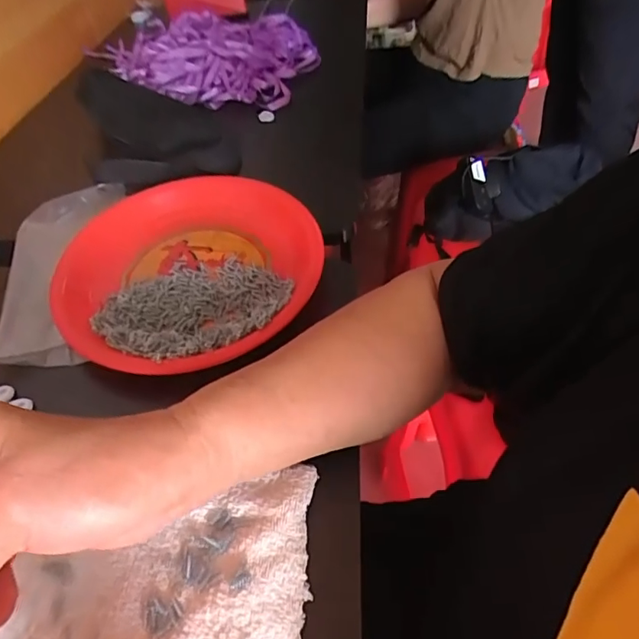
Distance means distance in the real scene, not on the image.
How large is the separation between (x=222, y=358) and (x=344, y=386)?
0.125 meters

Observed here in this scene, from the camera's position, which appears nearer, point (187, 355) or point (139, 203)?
point (187, 355)

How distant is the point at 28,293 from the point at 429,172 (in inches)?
38.23

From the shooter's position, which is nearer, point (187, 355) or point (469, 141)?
point (187, 355)

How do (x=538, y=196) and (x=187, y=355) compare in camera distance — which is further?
(x=538, y=196)

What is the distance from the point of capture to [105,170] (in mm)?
543

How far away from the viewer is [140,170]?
0.537m

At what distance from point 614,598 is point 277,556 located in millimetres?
159

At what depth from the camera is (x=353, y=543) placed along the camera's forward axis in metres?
0.576

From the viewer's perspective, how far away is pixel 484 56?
107.0cm

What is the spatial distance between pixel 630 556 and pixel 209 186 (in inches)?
17.54

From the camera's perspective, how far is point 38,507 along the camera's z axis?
0.188 m

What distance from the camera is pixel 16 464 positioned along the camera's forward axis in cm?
18.8

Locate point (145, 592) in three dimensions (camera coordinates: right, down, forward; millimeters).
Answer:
(-93, 147, 272)

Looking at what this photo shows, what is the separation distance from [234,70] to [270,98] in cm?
6.3

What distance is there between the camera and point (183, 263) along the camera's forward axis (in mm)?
465

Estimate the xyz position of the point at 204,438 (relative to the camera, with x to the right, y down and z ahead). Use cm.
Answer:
(-5.3, 5.4, 23.2)

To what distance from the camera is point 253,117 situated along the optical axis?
72.7cm

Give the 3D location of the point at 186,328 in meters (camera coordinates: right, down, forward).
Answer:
(-0.109, 0.007, 0.415)

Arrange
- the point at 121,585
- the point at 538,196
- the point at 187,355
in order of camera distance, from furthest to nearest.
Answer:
the point at 538,196, the point at 187,355, the point at 121,585

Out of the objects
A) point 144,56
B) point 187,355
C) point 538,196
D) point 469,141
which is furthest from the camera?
point 469,141

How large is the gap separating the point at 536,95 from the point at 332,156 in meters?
1.486

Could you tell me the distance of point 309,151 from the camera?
3.193 ft
